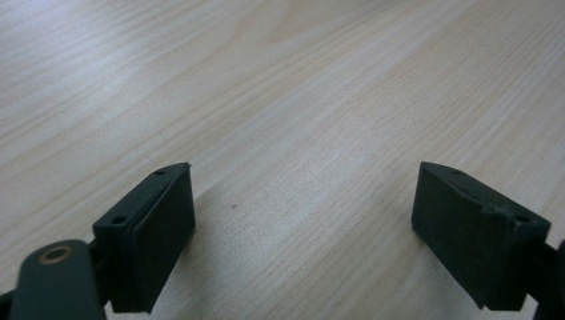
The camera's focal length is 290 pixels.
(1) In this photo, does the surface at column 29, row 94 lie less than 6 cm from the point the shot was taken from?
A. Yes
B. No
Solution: B.
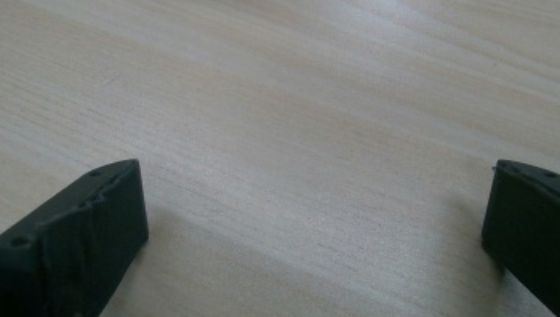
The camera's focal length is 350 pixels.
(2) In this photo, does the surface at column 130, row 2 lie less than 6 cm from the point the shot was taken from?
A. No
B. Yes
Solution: A.
